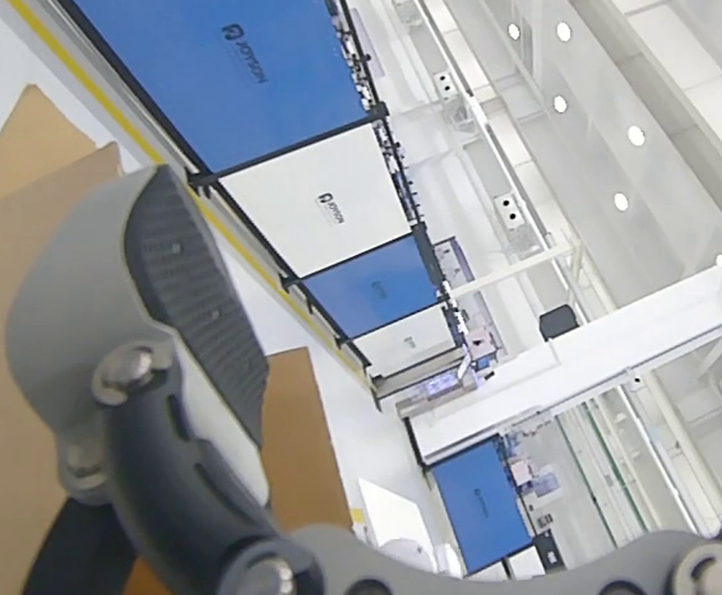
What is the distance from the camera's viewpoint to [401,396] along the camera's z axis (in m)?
6.56

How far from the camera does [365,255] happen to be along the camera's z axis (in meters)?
4.80

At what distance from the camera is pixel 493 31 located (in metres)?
7.92

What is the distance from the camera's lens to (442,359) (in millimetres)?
6307

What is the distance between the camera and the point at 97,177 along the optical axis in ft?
1.28

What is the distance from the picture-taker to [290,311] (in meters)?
4.71

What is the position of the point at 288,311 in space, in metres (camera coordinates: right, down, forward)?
(-0.499, 0.090, 4.637)

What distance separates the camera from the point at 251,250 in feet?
13.72

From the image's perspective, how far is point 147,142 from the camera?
306.4cm

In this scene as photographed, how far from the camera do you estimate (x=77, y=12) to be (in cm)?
250.5

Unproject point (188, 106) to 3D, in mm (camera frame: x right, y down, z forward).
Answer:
(-844, -929, 3060)

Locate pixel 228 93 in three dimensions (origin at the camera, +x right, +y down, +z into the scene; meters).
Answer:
(-0.658, -1.003, 3.062)
